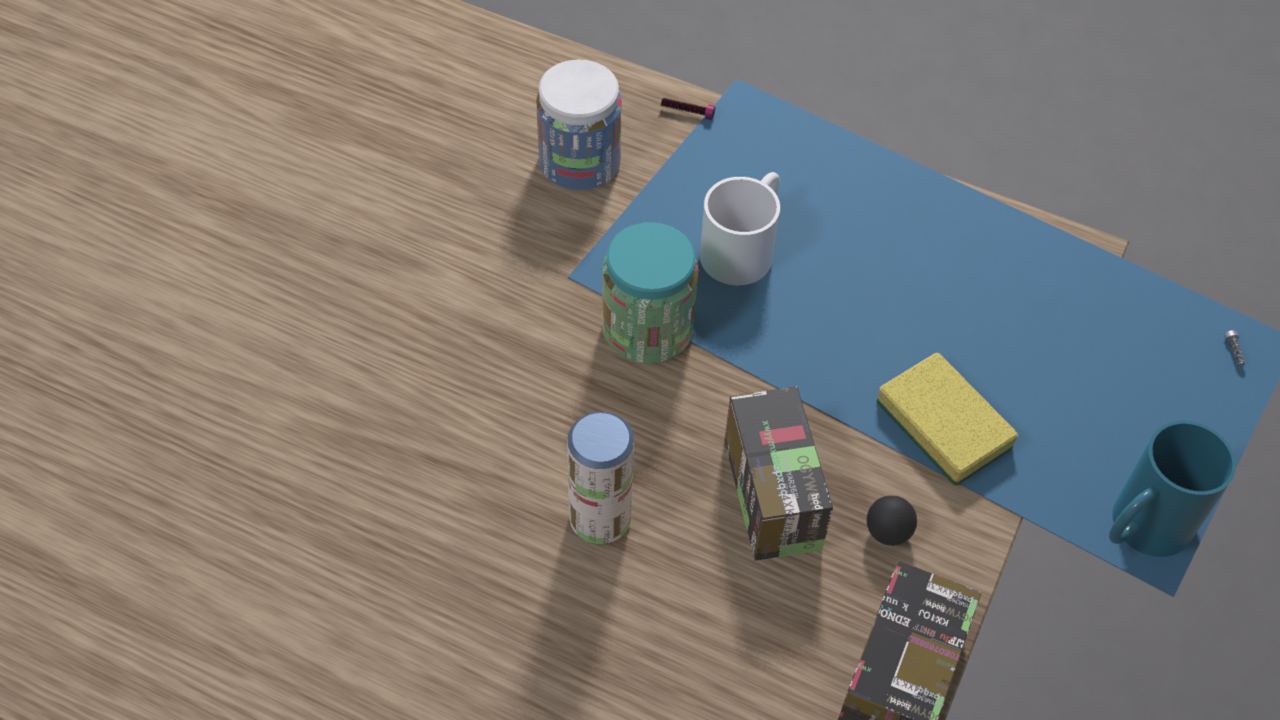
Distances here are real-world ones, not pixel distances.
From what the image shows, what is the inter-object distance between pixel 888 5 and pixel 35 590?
2234 mm

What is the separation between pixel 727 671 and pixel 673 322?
31.3 cm

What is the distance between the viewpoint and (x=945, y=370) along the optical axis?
139.2cm

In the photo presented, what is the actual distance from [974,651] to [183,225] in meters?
1.340

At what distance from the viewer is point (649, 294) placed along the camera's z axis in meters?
1.332

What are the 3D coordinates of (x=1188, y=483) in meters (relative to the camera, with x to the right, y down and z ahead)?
(0.472, 0.106, 1.323)

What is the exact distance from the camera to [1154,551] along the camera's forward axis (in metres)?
1.310

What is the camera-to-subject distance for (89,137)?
156.4cm

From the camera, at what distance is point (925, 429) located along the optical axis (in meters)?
1.356

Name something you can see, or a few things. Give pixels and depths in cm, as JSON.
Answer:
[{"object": "bolt", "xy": [690, 107], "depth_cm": 159.0}, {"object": "mug", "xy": [1165, 505], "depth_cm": 125.4}]

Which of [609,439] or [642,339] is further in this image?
[642,339]

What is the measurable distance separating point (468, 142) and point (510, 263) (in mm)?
164

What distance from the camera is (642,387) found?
1.405 m

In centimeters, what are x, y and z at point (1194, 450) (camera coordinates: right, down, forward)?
(46.5, 7.6, 129.1)

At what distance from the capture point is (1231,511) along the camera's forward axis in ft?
7.941

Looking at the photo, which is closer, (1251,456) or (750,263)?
(750,263)

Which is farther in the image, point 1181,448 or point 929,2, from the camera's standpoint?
point 929,2

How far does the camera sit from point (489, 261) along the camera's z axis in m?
1.485
